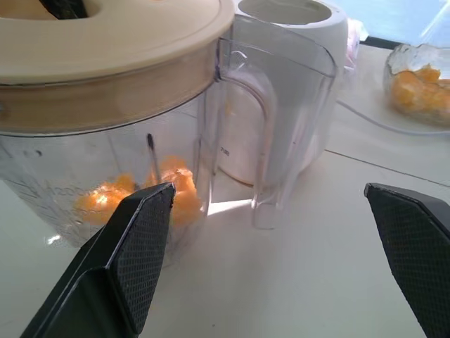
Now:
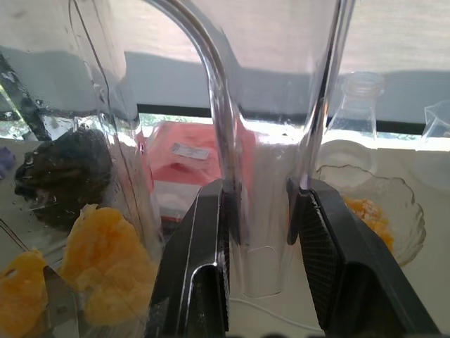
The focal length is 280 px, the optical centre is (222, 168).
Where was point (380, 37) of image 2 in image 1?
out of view
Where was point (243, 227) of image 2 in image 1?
moved
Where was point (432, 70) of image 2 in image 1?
out of view
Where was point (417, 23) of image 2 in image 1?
out of view
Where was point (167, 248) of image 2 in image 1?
on the gripper
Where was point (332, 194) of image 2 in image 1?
on the gripper
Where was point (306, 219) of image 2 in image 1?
on the gripper
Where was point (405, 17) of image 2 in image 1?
out of view
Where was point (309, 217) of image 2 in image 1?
on the gripper
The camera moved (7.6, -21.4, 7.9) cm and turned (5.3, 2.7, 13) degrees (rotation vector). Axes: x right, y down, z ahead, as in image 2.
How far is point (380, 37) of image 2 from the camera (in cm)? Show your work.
Match in image 1: out of view, so can't triangulate
Estimated depth ≈ 56.7 cm
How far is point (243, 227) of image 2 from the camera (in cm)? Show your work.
Match in image 1: it moved, so can't triangulate
Estimated depth ≈ 8.6 cm
